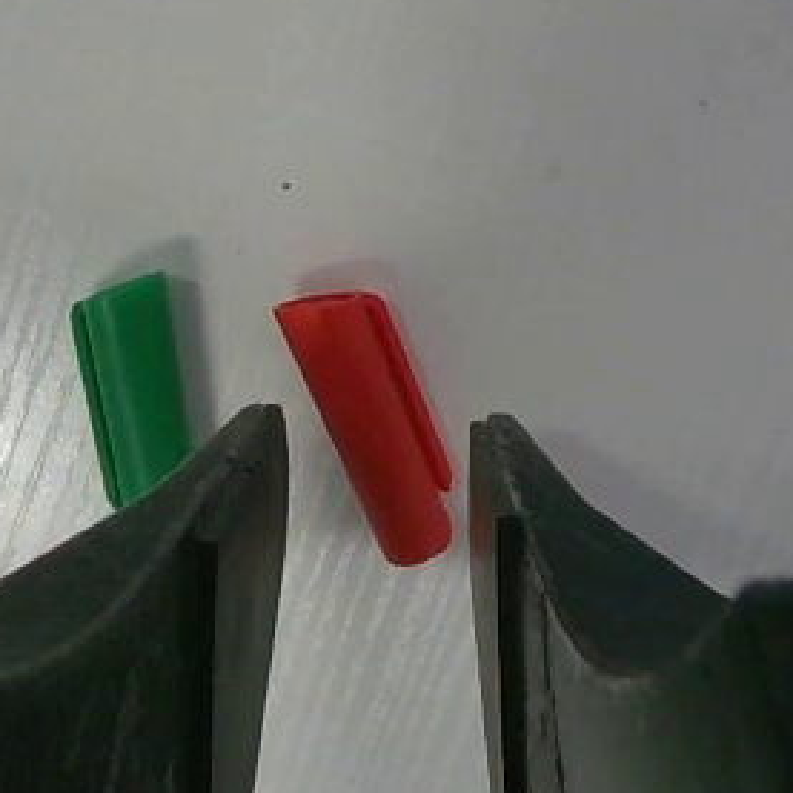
Would it be false to say the red cap near (347, 344) is to the left of the green cap near (124, 330) from the camera's view?
Answer:
yes
If the red cap near (347, 344) had been mistakenly moved to exactly where the green cap near (124, 330) is, which way would it need to go back in the image, right or left?
Answer:
right
